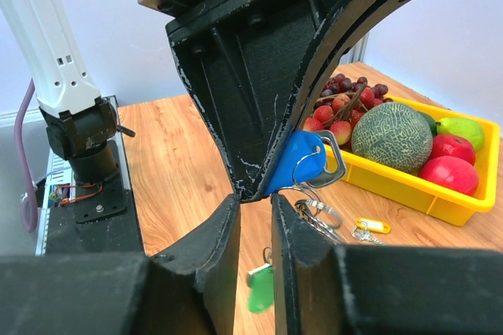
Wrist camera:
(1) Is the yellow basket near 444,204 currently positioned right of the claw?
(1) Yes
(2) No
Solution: 1
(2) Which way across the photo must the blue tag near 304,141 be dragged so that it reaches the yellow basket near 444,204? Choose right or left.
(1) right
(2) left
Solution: 1
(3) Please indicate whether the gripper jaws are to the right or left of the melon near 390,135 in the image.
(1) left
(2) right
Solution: 1
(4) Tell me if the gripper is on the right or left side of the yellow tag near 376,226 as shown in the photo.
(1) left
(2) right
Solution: 1
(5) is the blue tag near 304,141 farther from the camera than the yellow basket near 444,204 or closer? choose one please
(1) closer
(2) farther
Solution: 1
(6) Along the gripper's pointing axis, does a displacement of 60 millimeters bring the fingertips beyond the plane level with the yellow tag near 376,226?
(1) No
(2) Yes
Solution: 1
